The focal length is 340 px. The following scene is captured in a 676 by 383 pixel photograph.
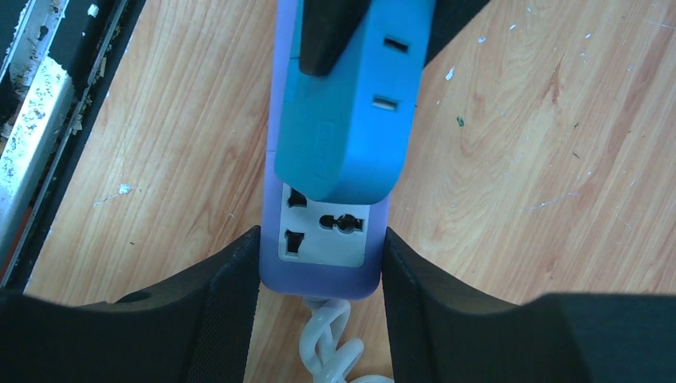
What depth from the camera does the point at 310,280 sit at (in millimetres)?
132

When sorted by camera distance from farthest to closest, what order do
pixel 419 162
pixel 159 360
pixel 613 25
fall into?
pixel 613 25, pixel 419 162, pixel 159 360

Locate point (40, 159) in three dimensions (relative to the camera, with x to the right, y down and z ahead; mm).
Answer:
(-118, -12, 136)

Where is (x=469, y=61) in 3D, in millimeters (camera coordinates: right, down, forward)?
(71, -67, 180)

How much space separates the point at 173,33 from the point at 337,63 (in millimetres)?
96

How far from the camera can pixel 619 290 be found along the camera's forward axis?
0.242m

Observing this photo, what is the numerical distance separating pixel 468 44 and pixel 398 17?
0.418 ft

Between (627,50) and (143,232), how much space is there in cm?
29.1

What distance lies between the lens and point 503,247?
0.675 feet

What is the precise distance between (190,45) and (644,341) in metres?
0.160

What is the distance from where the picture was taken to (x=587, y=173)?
0.709ft

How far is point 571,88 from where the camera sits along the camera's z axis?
20.2 cm

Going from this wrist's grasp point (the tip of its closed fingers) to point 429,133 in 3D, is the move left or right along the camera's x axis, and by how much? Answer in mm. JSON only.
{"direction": "right", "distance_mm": 55}

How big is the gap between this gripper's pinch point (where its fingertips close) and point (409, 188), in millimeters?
59

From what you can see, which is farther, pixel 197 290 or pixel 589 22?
pixel 589 22

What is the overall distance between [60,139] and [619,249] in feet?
1.077

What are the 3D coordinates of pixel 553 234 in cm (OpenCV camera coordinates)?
(13.9, 2.8, 21.6)

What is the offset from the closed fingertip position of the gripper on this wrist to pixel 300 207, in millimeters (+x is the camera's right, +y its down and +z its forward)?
(-7, -13, -22)

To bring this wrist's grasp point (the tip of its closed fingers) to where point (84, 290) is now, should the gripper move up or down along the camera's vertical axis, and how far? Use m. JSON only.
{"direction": "down", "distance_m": 0.023}

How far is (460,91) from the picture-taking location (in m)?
0.181

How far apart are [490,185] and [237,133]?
0.142 metres

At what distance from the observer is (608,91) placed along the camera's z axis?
0.691ft

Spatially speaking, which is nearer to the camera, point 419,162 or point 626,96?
point 419,162

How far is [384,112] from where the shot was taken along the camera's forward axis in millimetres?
74

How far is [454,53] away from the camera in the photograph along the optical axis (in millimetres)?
178

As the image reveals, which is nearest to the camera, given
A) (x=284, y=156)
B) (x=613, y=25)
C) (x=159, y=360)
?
(x=159, y=360)

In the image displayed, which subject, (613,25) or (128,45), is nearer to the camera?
(128,45)
